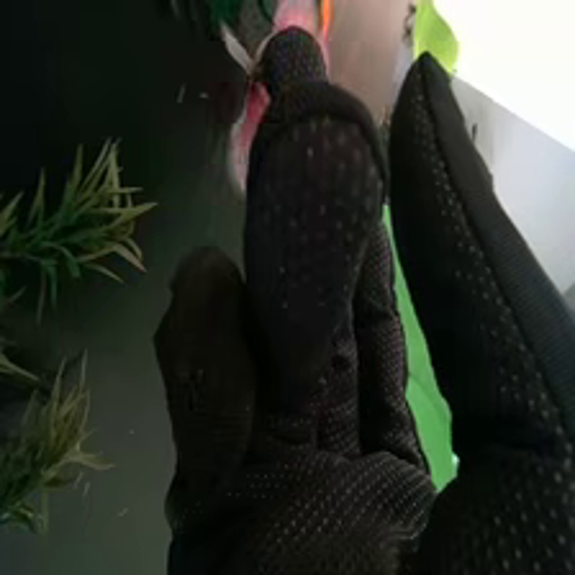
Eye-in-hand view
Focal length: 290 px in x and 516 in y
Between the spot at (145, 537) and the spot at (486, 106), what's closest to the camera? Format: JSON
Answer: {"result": "spot at (145, 537)"}
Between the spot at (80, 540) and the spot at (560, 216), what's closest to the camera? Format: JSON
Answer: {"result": "spot at (80, 540)"}
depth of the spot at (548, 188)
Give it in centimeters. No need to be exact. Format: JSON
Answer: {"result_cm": 242}
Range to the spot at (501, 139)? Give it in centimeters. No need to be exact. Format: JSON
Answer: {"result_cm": 243}
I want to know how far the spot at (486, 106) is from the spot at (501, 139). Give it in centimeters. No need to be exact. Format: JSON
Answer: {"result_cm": 21}
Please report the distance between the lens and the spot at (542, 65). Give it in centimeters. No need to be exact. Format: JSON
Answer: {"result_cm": 224}
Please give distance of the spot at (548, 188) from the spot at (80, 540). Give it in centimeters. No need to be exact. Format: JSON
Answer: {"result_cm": 327}
